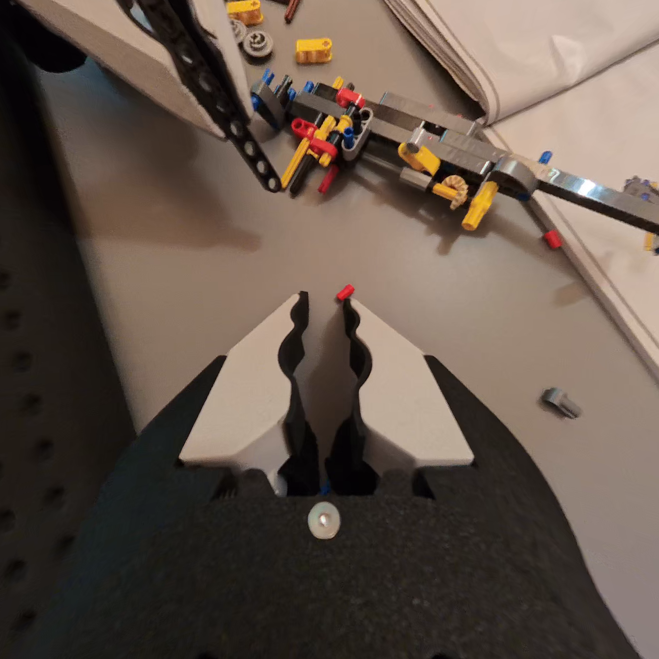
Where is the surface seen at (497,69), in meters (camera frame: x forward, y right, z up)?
(0.159, 0.097, 0.149)

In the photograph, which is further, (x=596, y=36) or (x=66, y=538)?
(x=596, y=36)

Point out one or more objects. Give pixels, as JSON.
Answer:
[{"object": "small red pin", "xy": [345, 291]}]

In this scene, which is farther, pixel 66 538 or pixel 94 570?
pixel 66 538

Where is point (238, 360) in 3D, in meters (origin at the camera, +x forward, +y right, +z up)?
(0.093, -0.031, -0.010)

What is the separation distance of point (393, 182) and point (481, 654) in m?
0.185

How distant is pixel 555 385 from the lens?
14.7cm

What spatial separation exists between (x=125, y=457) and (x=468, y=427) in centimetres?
8.3

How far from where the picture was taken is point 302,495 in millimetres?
138

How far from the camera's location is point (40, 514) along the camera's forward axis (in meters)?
0.122

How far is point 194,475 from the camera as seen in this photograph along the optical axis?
0.198 feet

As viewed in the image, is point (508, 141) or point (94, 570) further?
point (508, 141)

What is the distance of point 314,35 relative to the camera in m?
0.182

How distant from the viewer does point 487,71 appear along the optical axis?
0.157 m

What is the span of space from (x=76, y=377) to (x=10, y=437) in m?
0.035

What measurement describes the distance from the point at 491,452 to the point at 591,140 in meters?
0.206

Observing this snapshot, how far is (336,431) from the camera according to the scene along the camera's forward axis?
14.5 cm

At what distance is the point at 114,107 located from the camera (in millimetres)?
175
